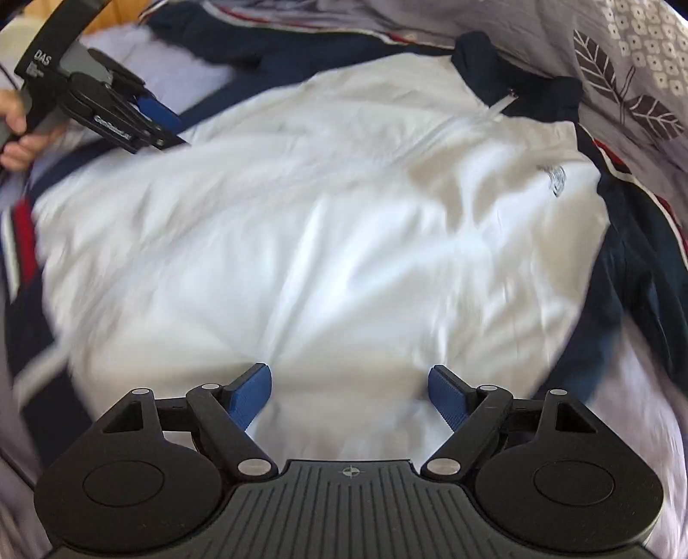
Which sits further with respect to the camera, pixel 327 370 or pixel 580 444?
pixel 327 370

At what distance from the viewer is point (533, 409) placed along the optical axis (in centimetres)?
7.7

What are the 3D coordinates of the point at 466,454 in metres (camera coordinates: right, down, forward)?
(0.025, 0.033, 0.061)

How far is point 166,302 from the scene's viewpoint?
15.7 centimetres

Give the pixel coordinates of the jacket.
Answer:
[327,241]

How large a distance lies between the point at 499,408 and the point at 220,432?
7.4cm

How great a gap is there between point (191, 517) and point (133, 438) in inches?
1.19

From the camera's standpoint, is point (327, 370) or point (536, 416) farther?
point (327, 370)

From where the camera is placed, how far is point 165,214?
0.633ft

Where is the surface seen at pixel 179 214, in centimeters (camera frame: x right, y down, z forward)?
(-11.8, -5.9, 19.3)

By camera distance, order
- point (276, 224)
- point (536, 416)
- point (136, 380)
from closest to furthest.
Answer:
point (536, 416) < point (136, 380) < point (276, 224)

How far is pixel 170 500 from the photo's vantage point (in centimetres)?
4.2

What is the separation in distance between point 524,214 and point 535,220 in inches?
0.42

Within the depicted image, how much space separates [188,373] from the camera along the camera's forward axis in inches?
5.73

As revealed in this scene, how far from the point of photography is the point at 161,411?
0.256 ft

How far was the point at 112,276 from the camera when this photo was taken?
0.168m

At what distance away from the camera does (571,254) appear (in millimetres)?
192

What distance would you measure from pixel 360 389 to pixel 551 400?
0.304 feet
